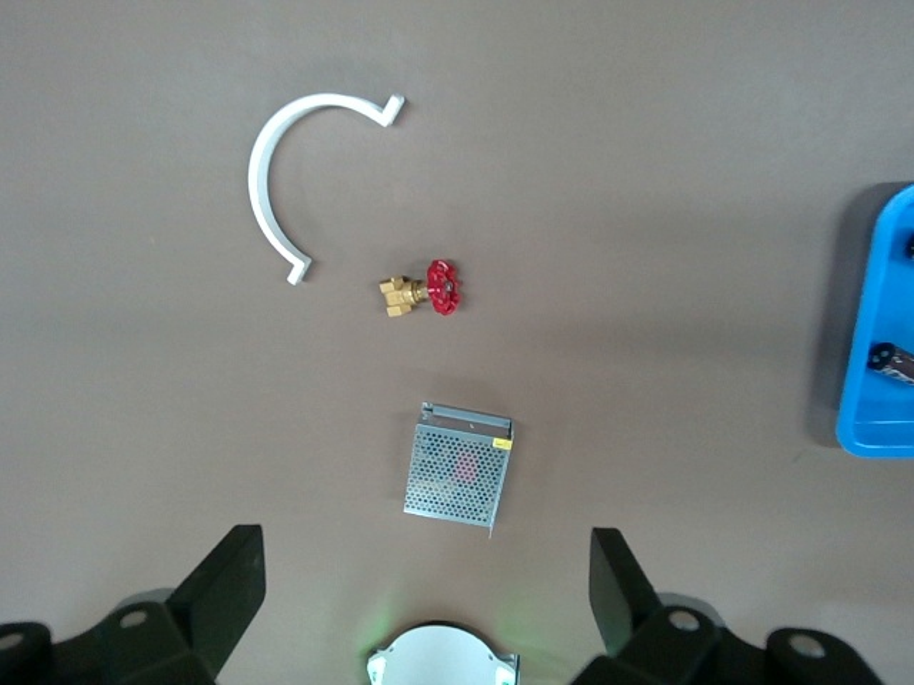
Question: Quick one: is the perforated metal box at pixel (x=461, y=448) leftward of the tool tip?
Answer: no

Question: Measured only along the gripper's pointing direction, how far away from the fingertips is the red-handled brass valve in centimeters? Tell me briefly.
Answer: Roughly 37.1 centimeters.

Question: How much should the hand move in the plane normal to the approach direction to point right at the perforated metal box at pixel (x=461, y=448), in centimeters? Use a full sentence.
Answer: Move the gripper 1.0 centimeters to the right and 7.5 centimeters down.

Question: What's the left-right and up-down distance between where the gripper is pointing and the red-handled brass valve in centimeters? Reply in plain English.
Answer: 4.4 centimeters to the left and 8.3 centimeters up to line up with the red-handled brass valve.

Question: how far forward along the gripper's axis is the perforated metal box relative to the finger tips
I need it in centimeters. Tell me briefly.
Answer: 39.5 centimeters.

